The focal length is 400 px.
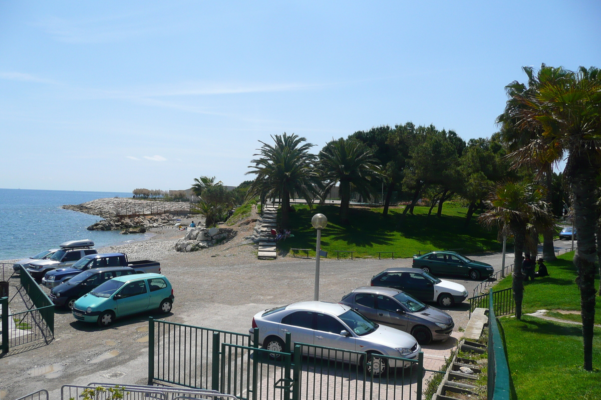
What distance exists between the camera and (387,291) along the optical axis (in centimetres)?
1245

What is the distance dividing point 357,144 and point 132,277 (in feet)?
95.9

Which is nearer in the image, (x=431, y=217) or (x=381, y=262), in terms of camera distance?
(x=381, y=262)

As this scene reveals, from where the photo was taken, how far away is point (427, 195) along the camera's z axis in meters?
46.0

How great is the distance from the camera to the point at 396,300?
12.0m

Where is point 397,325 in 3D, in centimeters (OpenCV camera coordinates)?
(291, 376, 1184)

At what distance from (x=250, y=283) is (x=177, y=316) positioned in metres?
6.65

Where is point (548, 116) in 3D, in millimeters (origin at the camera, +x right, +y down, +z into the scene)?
(5569, -1871, 8906)

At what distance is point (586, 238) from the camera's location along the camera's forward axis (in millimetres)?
8648

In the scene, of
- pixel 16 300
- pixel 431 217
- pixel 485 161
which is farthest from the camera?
pixel 431 217

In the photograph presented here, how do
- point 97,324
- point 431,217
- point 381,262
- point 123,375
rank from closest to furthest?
point 123,375
point 97,324
point 381,262
point 431,217

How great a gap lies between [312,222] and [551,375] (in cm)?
711

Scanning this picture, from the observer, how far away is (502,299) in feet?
51.2

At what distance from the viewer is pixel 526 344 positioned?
992cm

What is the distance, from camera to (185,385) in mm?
8133

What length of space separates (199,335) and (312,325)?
4781 mm

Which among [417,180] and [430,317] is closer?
[430,317]

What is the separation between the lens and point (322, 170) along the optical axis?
39.8 m

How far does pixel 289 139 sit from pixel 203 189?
16.7 meters

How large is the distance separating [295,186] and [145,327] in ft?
76.5

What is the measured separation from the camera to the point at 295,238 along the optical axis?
33.7 meters

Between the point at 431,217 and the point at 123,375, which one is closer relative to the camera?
the point at 123,375

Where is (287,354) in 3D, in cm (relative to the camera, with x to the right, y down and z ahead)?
(-22, 261, 669)
